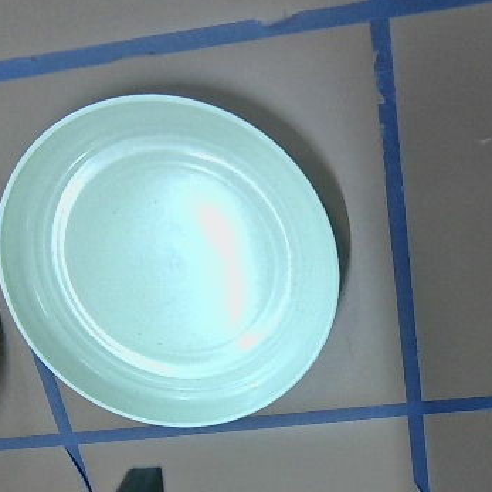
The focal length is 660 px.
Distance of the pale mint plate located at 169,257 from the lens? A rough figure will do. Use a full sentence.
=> The pale mint plate located at 169,257 lies at roughly 39 centimetres from the camera.
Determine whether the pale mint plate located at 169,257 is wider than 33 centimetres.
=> no
